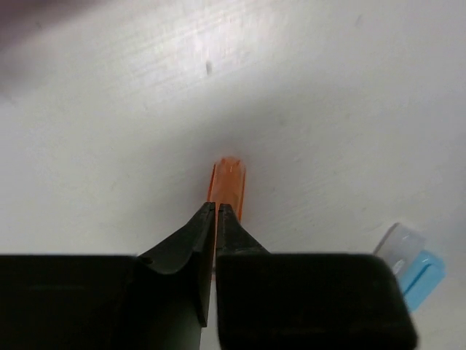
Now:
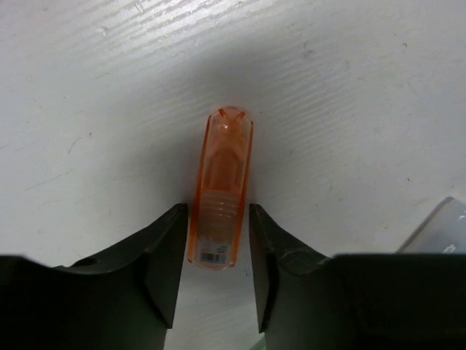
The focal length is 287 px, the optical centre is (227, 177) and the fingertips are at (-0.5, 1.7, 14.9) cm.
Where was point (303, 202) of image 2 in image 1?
[285, 226]
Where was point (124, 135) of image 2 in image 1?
[151, 179]
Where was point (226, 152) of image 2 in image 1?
[226, 190]
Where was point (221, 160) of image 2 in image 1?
[223, 196]
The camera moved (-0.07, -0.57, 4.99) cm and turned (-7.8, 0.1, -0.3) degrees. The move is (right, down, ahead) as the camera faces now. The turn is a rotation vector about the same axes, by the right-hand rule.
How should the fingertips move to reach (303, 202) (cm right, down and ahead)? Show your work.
In image 1: (285, 226)
Lens distortion: small
Without the rotation = (285, 226) rotated by (7.8, -0.1, 0.3) degrees = (284, 187)
Parallax in x = 284 − 303 = -19 px
Pixels from centre = 284 − 227 = 57 px
Depth = (focal length × move right − pixels from centre × move ahead) / parallax = (287 × (-0.07) − 57 × 4.99) / (-19) = (-20.09 − 284.43) / (-19) = -304.52 / (-19) = 16.0 cm
Right of the camera = (x − centre x) × depth / focal length = (303 − 227) × 16.0 / 287 = 4.2 cm
Down from the camera = (y − centre y) × depth / focal length = (202 − 177) × 16.0 / 287 = 1.4 cm
From the fingertips = (right, down, depth) − fingertips = (4.2, 1.4, 16.0) − (-0.5, 1.7, 14.9) = (4.7, -0.3, 1.1) cm
Between the fingers? maybe
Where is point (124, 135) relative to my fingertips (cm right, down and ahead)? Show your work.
In image 1: (151, 179)
Lens distortion: small
Without the rotation = (151, 179) rotated by (7.8, -0.1, 0.3) degrees = (150, 139)
Parallax in x = 150 − 124 = 26 px
Pixels from centre = 150 − 227 = -77 px
Depth = (focal length × move right − pixels from centre × move ahead) / parallax = (287 × (-0.07) − (-77) × 4.99) / 26 = (-20.09 − (-384.23)) / 26 = 364.14 / 26 = 14.0 cm
Right of the camera = (x − centre x) × depth / focal length = (124 − 227) × 14.0 / 287 = -5.0 cm
Down from the camera = (y − centre y) × depth / focal length = (135 − 177) × 14.0 / 287 = -2.0 cm
From the fingertips = (right, down, depth) − fingertips = (-5.0, -2.0, 14.0) − (-0.5, 1.7, 14.9) = (-4.5, -3.7, -0.9) cm
Between the fingers? no
